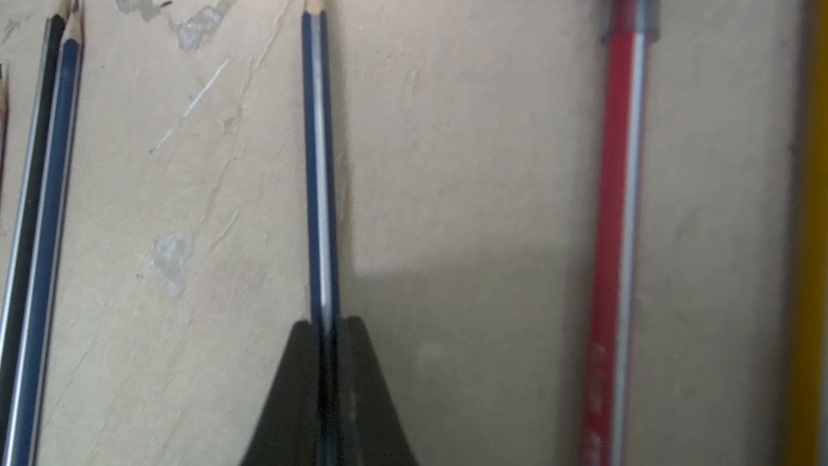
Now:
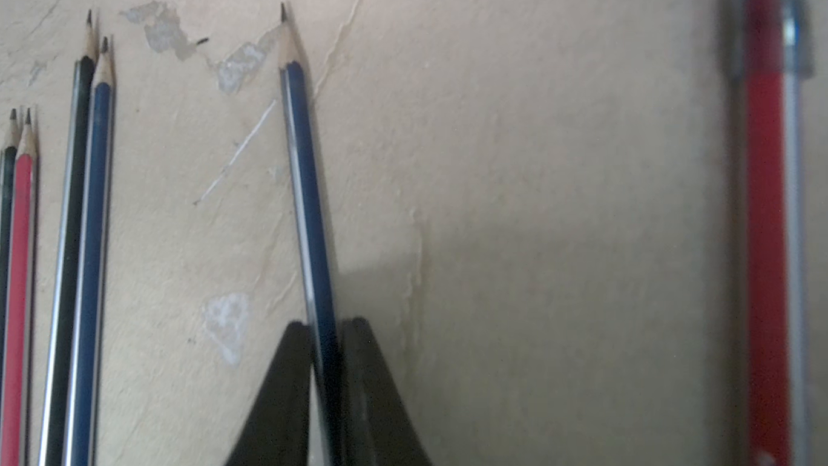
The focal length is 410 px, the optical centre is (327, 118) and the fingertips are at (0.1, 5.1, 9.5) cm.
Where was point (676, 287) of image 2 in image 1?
[549, 218]
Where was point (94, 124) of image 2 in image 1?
[61, 77]
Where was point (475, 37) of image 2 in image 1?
[402, 4]
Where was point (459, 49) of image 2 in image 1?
[388, 14]
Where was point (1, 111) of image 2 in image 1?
out of view
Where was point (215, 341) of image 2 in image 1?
[161, 275]
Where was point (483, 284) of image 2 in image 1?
[395, 218]
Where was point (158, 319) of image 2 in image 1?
[111, 257]
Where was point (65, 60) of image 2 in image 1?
[37, 19]
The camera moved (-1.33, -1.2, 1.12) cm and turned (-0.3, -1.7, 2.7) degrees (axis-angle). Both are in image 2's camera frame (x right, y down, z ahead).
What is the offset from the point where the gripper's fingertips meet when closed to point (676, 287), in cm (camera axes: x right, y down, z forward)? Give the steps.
Same point in image 1: (549, 218)
Lens distortion: small
Without the rotation = (549, 218) rotated by (0.3, 1.7, -2.7) degrees = (569, 206)
Parallax in x = 569 - 676 = -107 px
Pixels from centre = 569 - 327 = 242 px
Depth = (focal length * move right - pixels from centre * move ahead) / parallax = (410 * (-1.33) - 242 * 1.12) / (-107) = (-545.3 - 271.04) / (-107) = -816.34 / (-107) = 7.6 cm
Right of the camera ≈ 6.5 cm
Down from the camera ≈ 2.9 cm
From the fingertips = (right, down, depth) - fingertips = (6.5, 2.9, 7.6) - (0.1, 5.1, 9.5) = (6.4, -2.2, -1.9) cm
Between the fingers? no
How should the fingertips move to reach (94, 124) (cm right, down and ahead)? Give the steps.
Same point in image 1: (61, 77)
Lens distortion: small, but non-square pixels can throw off triangulation
Depth by eye ≈ 14.3 cm
Right of the camera = (x - centre x) * depth / focal length = (94 - 327) * 14.3 / 410 = -8.1 cm
Down from the camera = (y - centre y) * depth / focal length = (124 - 118) * 14.3 / 410 = 0.2 cm
From the fingertips = (right, down, depth) - fingertips = (-8.1, 0.2, 14.3) - (0.1, 5.1, 9.5) = (-8.2, -4.9, 4.8) cm
Between the fingers? no
